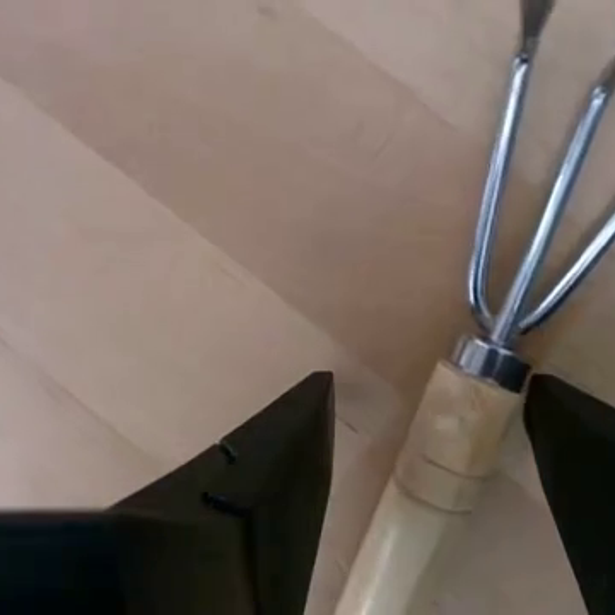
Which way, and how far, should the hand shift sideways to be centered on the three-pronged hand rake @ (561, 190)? right by 2.0 centimeters
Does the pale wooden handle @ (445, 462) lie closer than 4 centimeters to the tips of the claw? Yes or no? yes
